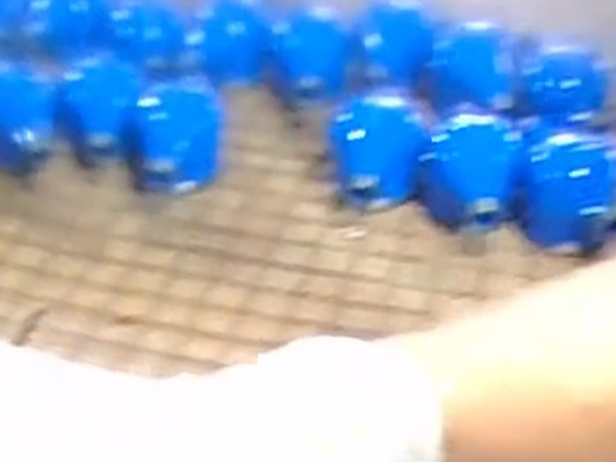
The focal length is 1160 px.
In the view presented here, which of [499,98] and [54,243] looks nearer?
[54,243]

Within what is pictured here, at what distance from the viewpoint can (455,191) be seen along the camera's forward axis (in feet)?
3.149

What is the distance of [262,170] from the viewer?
106.1 cm

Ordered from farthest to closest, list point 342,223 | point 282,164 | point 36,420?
point 282,164, point 342,223, point 36,420

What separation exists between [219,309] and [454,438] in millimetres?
639

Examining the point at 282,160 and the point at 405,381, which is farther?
the point at 282,160

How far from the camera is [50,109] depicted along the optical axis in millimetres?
1017

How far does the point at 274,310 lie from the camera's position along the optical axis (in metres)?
0.890

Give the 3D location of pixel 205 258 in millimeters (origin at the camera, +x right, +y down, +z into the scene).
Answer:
(-82, 22, 929)

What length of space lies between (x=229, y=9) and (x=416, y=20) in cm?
18.4

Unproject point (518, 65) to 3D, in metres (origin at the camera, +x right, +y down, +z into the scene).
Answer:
(0.189, -0.149, 1.069)

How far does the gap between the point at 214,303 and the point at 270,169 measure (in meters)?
0.215

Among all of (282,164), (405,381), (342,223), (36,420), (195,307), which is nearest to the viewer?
(36,420)

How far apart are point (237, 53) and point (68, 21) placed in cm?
17.4

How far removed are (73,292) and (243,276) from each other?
0.135 metres

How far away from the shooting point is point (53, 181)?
100.7 cm

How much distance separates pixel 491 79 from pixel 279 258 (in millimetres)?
282

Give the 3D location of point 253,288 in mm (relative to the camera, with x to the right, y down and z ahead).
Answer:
(-42, 45, 905)

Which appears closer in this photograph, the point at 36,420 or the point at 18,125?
the point at 36,420

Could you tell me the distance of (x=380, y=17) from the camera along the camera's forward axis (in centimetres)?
115.5

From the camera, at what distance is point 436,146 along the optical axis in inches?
38.35

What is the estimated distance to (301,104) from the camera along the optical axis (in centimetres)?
109.7

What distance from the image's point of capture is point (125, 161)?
39.62 inches
